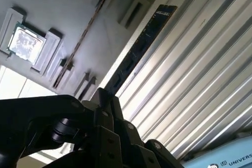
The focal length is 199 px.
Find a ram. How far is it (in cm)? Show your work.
Pixel: (141, 44)
Edge pixels: (108, 91), (168, 6)
Size in the image = √((168 - 108)² + (91 - 6)²) = 104 px
Actual size ≈ 7.2 cm
Depth = focal length · actual size / size in the image = 199 · 7.2 / 104 = 13.8 cm
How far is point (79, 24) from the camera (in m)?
0.235
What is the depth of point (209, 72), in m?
0.272
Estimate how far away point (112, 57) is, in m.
0.254
